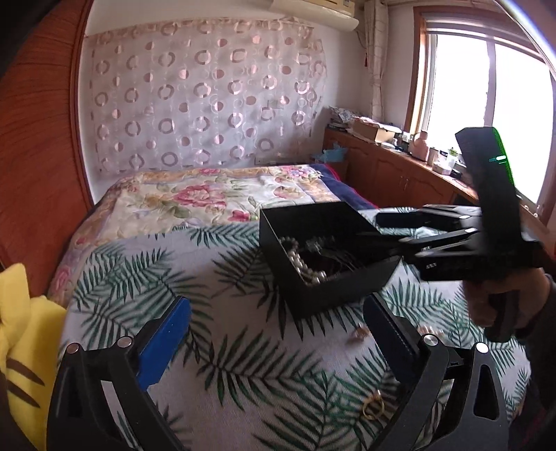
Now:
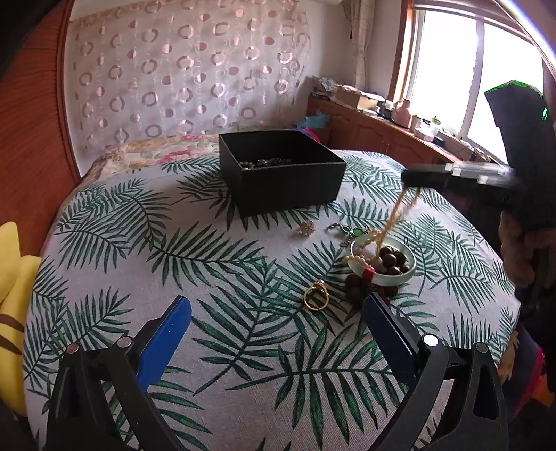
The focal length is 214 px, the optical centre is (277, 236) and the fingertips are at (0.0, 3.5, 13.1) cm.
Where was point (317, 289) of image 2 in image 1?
[374, 400]
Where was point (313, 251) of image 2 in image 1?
[369, 357]
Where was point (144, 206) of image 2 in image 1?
[177, 296]
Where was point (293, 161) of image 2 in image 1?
[338, 242]
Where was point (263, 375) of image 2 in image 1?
out of view
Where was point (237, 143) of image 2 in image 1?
[279, 218]
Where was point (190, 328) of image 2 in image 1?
[258, 446]
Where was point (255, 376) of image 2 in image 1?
out of view
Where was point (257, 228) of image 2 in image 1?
[313, 334]
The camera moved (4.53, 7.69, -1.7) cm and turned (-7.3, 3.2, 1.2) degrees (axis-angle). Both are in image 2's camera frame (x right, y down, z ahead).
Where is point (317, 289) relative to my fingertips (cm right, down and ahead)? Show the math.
Same point in image 1: (374, 400)
Lens distortion: too large to triangulate
Depth: about 16.9 cm
Right of the camera: about 3.2 cm
Down from the camera: about 4.4 cm
Offset = (right, down, depth) - fingertips = (3.2, 4.4, 16.9) - (0.0, 3.5, 13.1) = (3.2, 0.9, 3.8) cm
Between the fingers? no
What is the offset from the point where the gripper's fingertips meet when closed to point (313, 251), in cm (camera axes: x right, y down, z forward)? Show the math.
Same point in image 1: (369, 357)
Lens distortion: too large to triangulate
Depth: about 20.1 cm
Right of the camera = (x - centre x) * depth / focal length = (313 - 277) * 20.1 / 214 = 3.4 cm
Down from the camera = (y - centre y) * depth / focal length = (251 - 236) * 20.1 / 214 = 1.4 cm
Offset = (right, down, depth) - fingertips = (3.4, 1.4, 20.1) - (0.0, 3.5, 13.1) = (3.4, -2.1, 7.0) cm
Between the fingers? no
